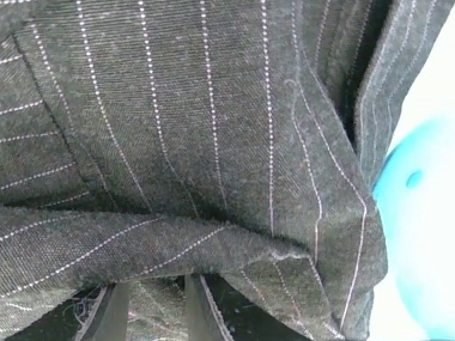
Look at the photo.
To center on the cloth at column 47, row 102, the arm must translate left.
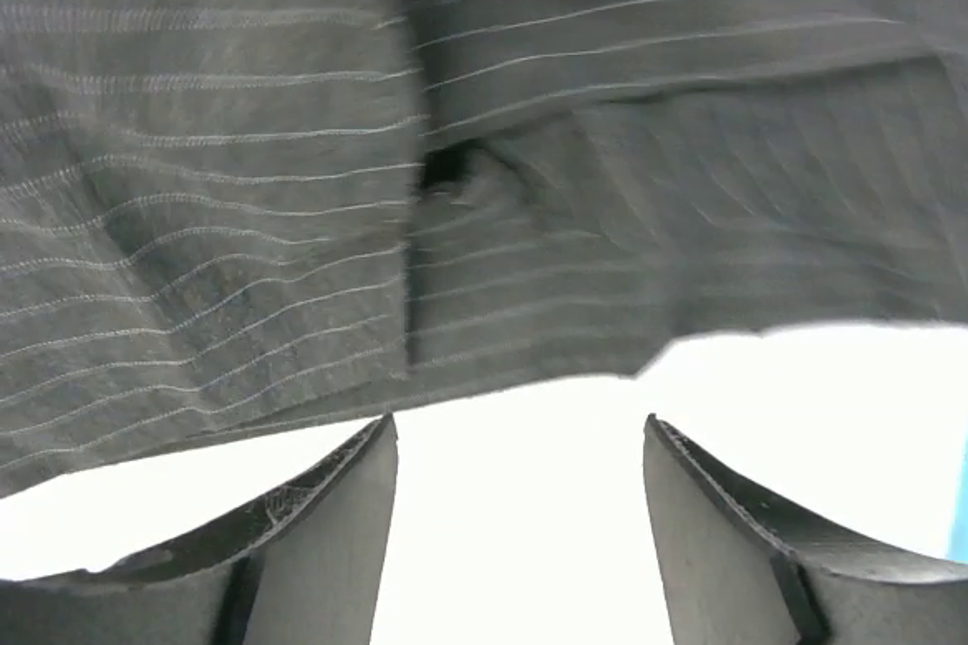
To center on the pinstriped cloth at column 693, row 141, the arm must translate right.
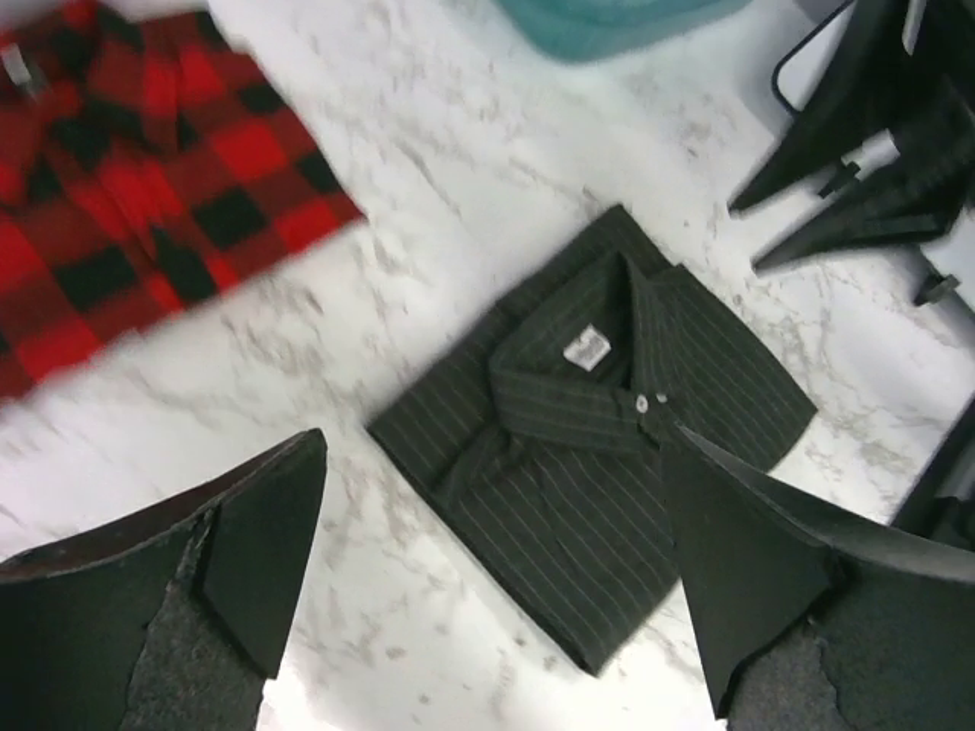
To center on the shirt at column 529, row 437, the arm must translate right.
